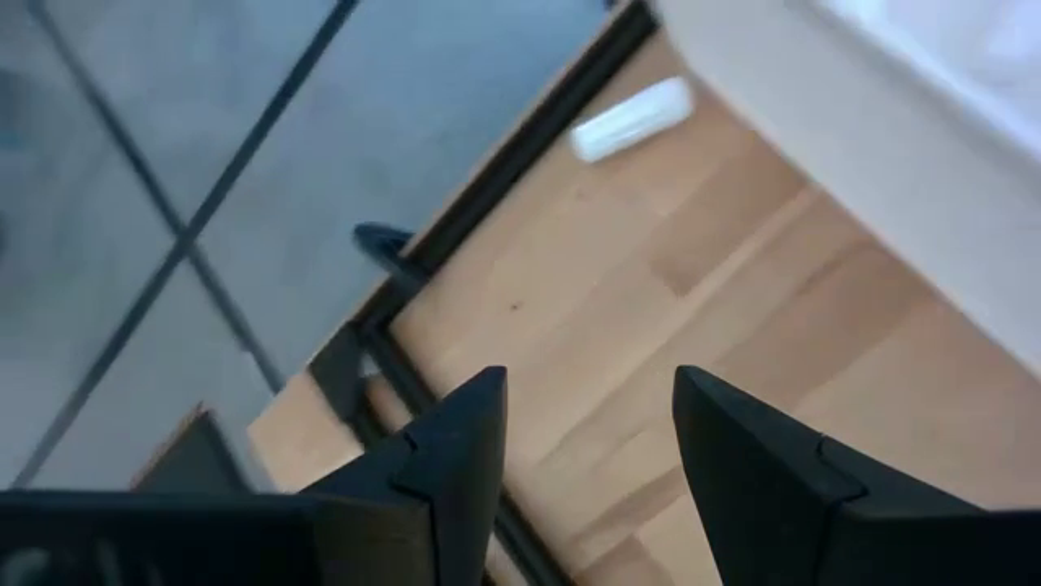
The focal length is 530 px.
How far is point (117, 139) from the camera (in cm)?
175.8
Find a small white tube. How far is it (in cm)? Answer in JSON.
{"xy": [659, 106], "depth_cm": 33.7}
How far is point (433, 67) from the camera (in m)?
1.32
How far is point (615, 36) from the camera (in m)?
0.36
